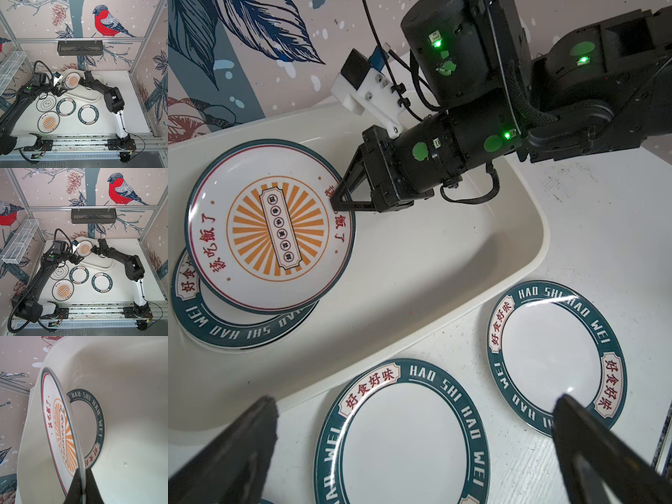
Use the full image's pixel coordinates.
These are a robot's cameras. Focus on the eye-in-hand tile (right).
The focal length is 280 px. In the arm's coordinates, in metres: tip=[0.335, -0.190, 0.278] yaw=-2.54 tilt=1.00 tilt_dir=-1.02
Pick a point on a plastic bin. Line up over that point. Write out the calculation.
Plastic bin: pixel (426, 261)
Where the gripper would land: (391, 421)
Gap right in the image ≈ 0.045 m
Gap up in the image ≈ 0.187 m
Image right, in the arm's axes = (cos(yaw), sin(yaw)) = (cos(-2.54), sin(-2.54)) = (-0.824, -0.566)
Image up, in the arm's axes = (-sin(yaw), cos(yaw)) = (0.566, -0.824)
Move = gap right * image right + gap up * image up = 0.045 * (-0.824, -0.566) + 0.187 * (0.566, -0.824) = (0.069, -0.180) m
Goal = tip + move = (0.335, -0.190) + (0.069, -0.180) = (0.404, -0.370) m
Length of the move = sqrt(0.069^2 + (-0.180)^2) = 0.193 m
Already lined up (within 0.02 m)? 0.193 >= 0.02, so no
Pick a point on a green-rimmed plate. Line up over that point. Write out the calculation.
Green-rimmed plate: pixel (240, 335)
Where the gripper would land: (391, 421)
Gap right in the image ≈ -0.177 m
Gap up in the image ≈ 0.080 m
Image right, in the arm's axes = (cos(yaw), sin(yaw)) = (cos(-2.54), sin(-2.54)) = (-0.824, -0.566)
Image up, in the arm's axes = (-sin(yaw), cos(yaw)) = (0.566, -0.824)
Move = gap right * image right + gap up * image up = -0.177 * (-0.824, -0.566) + 0.080 * (0.566, -0.824) = (0.191, 0.034) m
Goal = tip + move = (0.335, -0.190) + (0.191, 0.034) = (0.526, -0.156) m
Length of the move = sqrt(0.191^2 + 0.034^2) = 0.194 m
Already lined up (within 0.02 m)? 0.194 >= 0.02, so no
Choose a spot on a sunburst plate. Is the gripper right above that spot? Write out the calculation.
Sunburst plate: pixel (269, 227)
Where the gripper would land: (391, 421)
Gap right in the image ≈ -0.148 m
Gap up in the image ≈ 0.180 m
Image right, in the arm's axes = (cos(yaw), sin(yaw)) = (cos(-2.54), sin(-2.54)) = (-0.824, -0.566)
Image up, in the arm's axes = (-sin(yaw), cos(yaw)) = (0.566, -0.824)
Move = gap right * image right + gap up * image up = -0.148 * (-0.824, -0.566) + 0.180 * (0.566, -0.824) = (0.224, -0.065) m
Goal = tip + move = (0.335, -0.190) + (0.224, -0.065) = (0.559, -0.255) m
Length of the move = sqrt(0.224^2 + (-0.065)^2) = 0.233 m
Lined up (within 0.02 m)? 0.233 >= 0.02, so no
